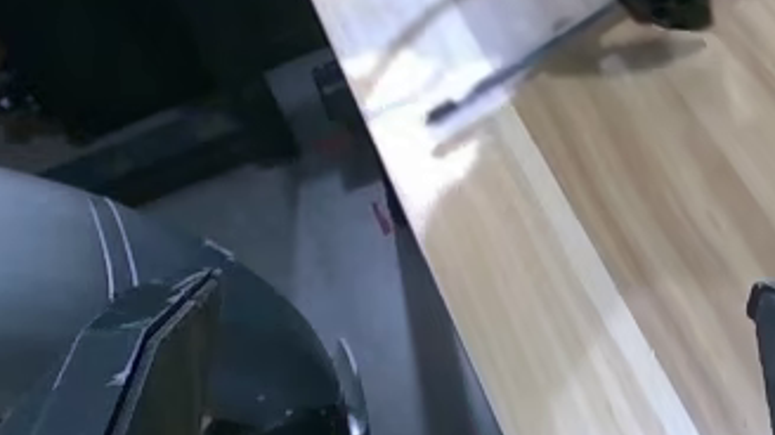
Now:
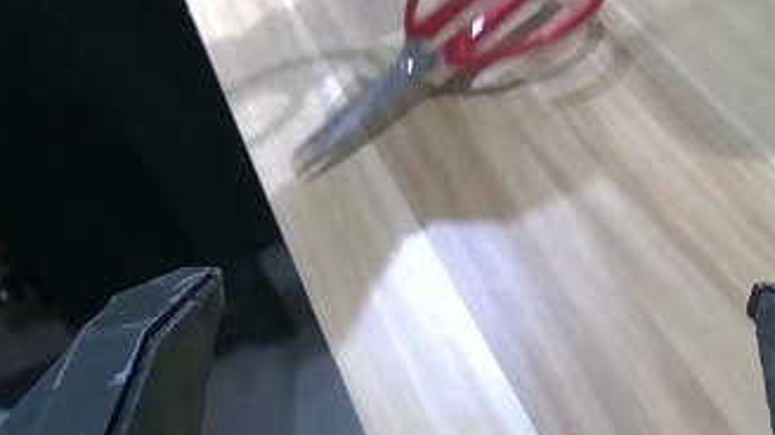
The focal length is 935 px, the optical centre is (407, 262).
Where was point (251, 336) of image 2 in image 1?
[253, 158]
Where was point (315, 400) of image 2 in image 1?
[317, 215]
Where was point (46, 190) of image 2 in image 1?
out of view
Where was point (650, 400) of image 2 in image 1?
[680, 178]
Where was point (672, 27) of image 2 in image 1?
out of view
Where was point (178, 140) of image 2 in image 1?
out of view
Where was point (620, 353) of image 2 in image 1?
[652, 134]
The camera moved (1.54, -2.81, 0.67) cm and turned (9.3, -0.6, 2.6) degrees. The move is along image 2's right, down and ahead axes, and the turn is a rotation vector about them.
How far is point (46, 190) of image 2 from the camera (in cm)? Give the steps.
Same point in image 1: out of view, so can't triangulate
Depth ≈ 99.5 cm
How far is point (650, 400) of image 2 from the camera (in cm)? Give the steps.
Same point in image 1: (680, 178)
Lens distortion: small
Corrected for the turn = (680, 178) rotated by (-9.3, 0.6, -2.6) degrees = (689, 317)
Disparity in y = 317 − 400 = -83 px
Pixels from centre = 317 − 262 = 55 px
Depth = (focal length × move down − pixels from centre × move ahead) / disparity = (935 × (-2.81) − 55 × 0.67) / (-83) = (-2627.35 − 36.85) / (-83) = -2664.2 / (-83) = 32.1 cm
